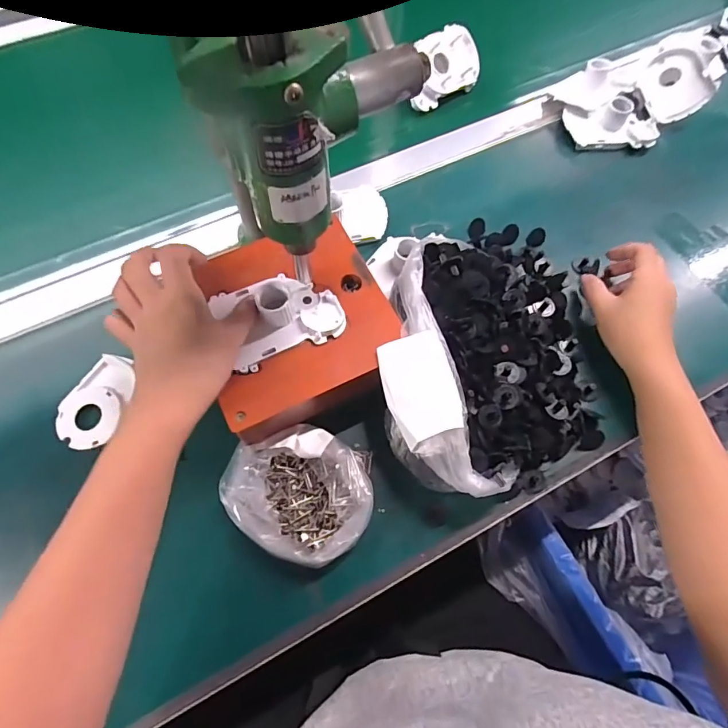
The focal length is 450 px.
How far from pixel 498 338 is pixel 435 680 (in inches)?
10.09

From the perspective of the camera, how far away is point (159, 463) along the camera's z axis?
0.276 metres

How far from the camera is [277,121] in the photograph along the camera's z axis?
19.5 centimetres

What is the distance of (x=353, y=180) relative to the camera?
1.632 feet

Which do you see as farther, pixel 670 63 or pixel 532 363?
pixel 670 63

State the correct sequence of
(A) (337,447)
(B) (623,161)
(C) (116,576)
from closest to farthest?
(C) (116,576) → (A) (337,447) → (B) (623,161)

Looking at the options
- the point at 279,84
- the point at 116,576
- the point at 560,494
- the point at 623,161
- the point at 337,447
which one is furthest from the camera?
the point at 560,494

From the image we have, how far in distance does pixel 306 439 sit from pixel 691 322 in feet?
1.367

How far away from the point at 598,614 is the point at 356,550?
30.5 centimetres

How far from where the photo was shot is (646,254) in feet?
1.303

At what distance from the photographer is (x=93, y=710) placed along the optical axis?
0.760ft

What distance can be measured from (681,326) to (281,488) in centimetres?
44.3

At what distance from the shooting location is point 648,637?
1.860 ft

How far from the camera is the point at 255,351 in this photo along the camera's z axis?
1.137 ft

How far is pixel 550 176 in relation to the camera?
20.87 inches

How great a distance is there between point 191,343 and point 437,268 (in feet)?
0.683

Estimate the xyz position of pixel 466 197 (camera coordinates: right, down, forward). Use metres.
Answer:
(0.119, -0.194, 0.531)

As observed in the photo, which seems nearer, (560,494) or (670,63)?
(670,63)

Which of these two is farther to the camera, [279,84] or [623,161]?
[623,161]

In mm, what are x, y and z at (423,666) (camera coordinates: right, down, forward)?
(43, 218, 328)

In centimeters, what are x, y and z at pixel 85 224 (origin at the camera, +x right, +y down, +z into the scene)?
(-48.2, -24.0, 78.6)

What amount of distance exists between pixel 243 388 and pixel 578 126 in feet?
1.595

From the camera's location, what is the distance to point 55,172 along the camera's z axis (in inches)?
29.05
